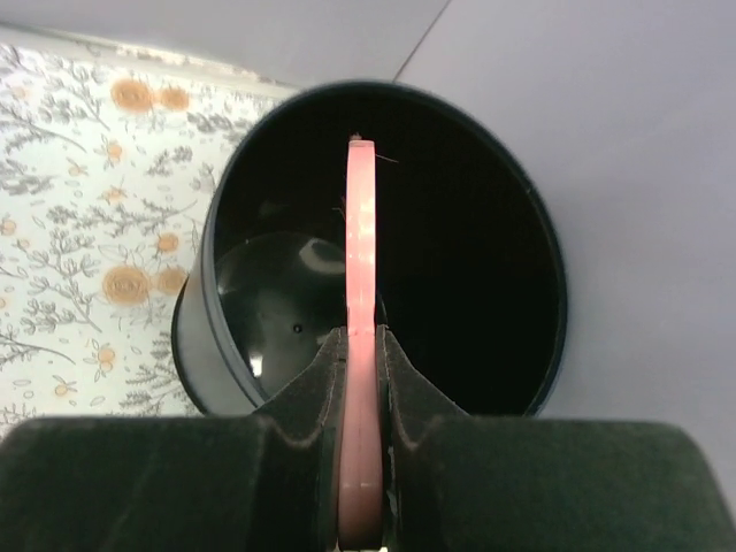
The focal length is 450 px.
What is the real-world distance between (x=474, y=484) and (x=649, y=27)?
352mm

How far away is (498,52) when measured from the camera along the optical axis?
1.325 feet

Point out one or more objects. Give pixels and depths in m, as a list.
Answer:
- dark bin (208, 312): 0.195 m

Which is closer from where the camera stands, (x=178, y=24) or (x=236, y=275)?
(x=236, y=275)

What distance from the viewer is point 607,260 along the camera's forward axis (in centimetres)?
31.0

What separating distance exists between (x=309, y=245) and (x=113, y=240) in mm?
185

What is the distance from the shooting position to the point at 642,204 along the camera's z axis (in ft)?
0.946

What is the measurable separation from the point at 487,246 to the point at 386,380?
272 millimetres

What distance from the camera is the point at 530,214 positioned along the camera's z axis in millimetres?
318

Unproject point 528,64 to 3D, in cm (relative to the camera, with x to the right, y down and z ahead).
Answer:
(13.3, -17.9, 37.2)

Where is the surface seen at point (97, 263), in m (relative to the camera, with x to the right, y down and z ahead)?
(-0.250, -0.016, 0.412)

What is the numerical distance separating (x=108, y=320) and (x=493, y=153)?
35.7cm

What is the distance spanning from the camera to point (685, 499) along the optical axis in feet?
0.101

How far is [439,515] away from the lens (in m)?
0.033

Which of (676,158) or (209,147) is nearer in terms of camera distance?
(676,158)

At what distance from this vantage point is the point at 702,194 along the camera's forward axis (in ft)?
0.845

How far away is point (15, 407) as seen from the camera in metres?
0.362

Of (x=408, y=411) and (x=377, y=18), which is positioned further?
(x=377, y=18)
